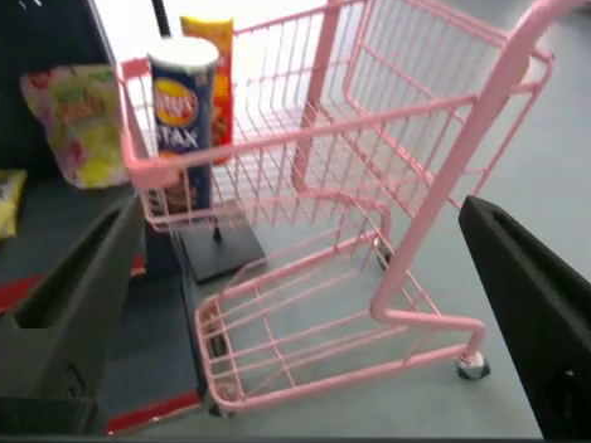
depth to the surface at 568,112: 1.87 meters
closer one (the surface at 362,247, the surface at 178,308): The surface at 178,308
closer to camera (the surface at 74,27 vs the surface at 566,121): The surface at 74,27
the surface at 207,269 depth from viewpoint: 1.22 meters
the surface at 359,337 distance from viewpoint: 1.06 meters
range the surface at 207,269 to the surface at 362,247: 0.48 meters
